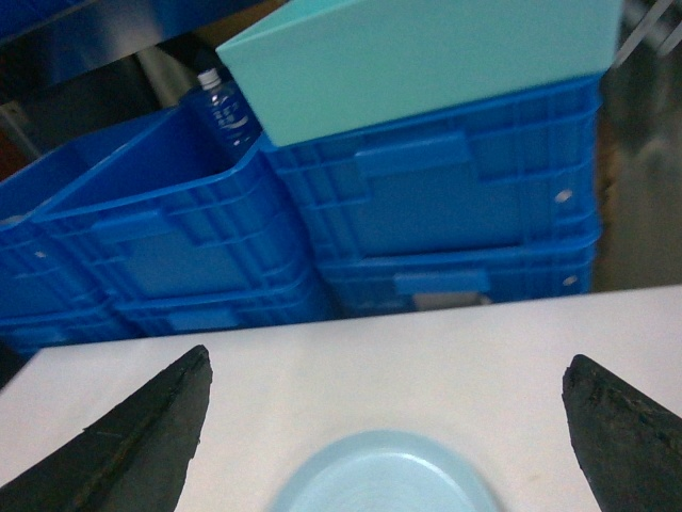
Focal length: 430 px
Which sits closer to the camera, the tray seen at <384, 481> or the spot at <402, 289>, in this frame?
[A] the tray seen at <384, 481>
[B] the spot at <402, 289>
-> [A] the tray seen at <384, 481>
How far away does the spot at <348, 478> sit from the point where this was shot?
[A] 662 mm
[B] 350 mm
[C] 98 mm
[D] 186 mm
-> [B] 350 mm
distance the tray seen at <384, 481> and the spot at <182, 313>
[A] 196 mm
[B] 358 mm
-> [B] 358 mm
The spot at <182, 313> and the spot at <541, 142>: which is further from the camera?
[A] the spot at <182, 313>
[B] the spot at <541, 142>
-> [A] the spot at <182, 313>
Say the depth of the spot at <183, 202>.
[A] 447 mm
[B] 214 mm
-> [A] 447 mm
